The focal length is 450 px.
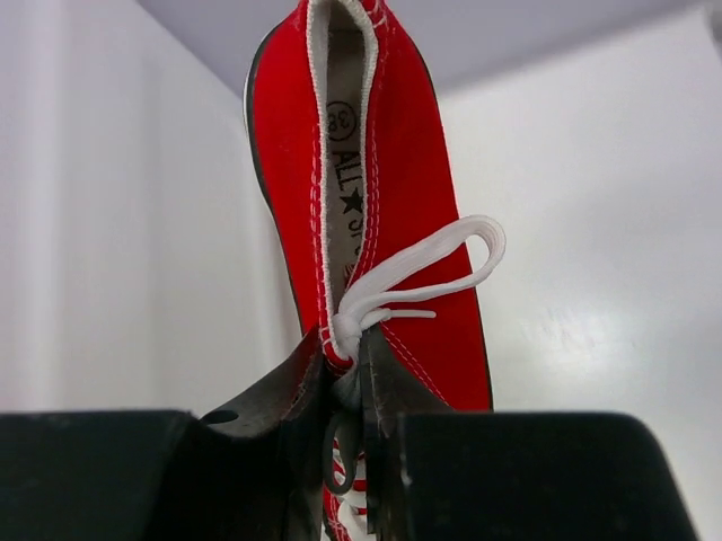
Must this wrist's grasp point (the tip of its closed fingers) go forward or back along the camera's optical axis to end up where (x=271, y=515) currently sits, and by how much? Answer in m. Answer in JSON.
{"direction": "back", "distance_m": 0.094}

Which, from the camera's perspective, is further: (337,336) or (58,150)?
(58,150)

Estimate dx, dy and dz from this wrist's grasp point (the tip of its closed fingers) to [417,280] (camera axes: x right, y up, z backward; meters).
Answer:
(0.023, 0.017, 0.004)

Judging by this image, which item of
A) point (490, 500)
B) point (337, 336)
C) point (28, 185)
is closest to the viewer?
point (490, 500)

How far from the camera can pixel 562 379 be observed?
16.30 inches

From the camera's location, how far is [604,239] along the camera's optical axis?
16.79 inches

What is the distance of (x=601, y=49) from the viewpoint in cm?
44.8

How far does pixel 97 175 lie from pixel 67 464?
389 millimetres

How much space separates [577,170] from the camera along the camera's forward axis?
0.447 metres

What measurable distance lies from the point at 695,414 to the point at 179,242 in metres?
0.481

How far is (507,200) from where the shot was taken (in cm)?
46.5

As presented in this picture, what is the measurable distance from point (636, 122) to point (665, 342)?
215 mm

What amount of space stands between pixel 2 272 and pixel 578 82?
0.533 meters

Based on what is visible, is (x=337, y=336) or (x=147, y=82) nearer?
(x=337, y=336)

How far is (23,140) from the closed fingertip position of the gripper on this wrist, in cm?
31.6

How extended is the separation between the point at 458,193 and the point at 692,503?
0.345m

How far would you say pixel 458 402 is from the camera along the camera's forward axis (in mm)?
155

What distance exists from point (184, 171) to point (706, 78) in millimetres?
513

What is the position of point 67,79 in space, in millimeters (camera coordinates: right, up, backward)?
(-234, 154, -348)

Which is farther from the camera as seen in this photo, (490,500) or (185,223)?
(185,223)

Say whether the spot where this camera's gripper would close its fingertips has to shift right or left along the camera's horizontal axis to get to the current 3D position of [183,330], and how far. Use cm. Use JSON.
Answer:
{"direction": "left", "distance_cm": 16.0}

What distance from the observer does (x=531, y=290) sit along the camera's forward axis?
17.27 inches

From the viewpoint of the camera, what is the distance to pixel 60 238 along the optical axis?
32.6 cm

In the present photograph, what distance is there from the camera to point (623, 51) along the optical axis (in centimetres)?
44.6

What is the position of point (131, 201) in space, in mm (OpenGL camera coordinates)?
(-198, 62, -378)

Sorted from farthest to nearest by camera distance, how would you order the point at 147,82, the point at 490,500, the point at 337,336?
the point at 147,82, the point at 337,336, the point at 490,500

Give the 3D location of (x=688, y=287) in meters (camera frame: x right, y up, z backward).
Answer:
(0.291, -0.013, -0.395)
